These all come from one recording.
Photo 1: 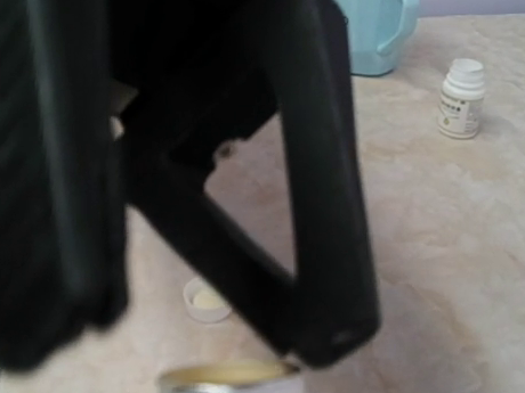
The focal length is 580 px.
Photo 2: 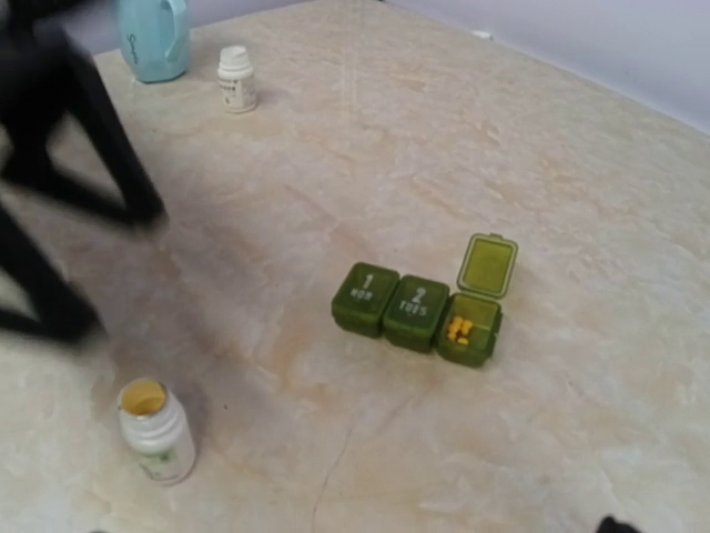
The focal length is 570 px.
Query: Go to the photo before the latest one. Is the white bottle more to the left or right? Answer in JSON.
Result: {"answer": "right"}
